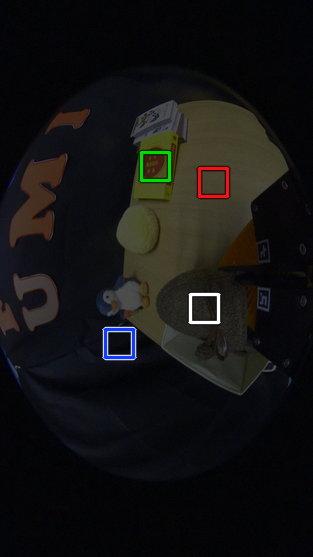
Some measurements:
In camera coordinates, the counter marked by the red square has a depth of 326 millimeters.
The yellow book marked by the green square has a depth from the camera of 387 millimeters.
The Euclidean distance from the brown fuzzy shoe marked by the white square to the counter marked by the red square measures 377 millimeters.
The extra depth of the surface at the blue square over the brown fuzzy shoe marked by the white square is 692 millimeters.
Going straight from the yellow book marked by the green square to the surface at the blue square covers 972 millimeters.
